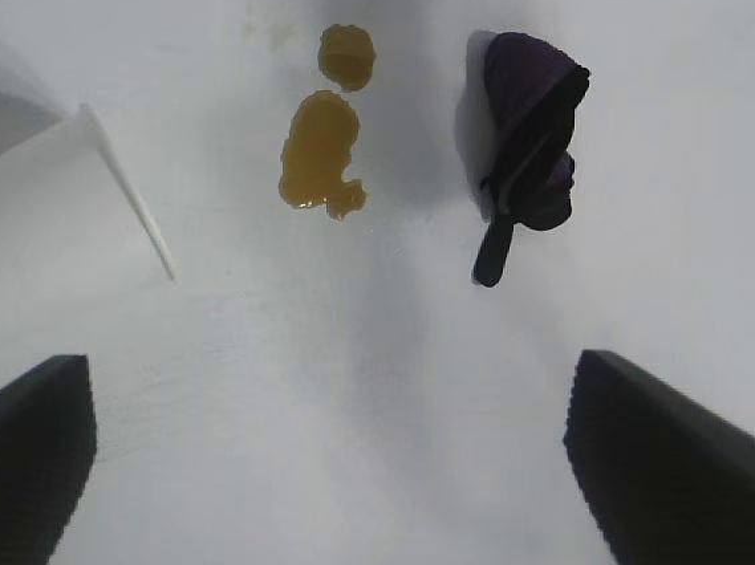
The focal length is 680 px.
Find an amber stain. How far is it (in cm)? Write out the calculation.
Position in the image: (325, 125)
Endpoints: (313, 94), (323, 204)
Size in the image = sqrt((323 - 313)**2 + (204 - 94)**2) = 110 px
Real size ~ 4.8 cm
Depth = focal length * real size / size in the image = 680 * 4.8 / 110 = 29.7 cm
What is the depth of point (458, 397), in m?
0.36
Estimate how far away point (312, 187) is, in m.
0.30
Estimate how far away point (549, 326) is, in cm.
38.6
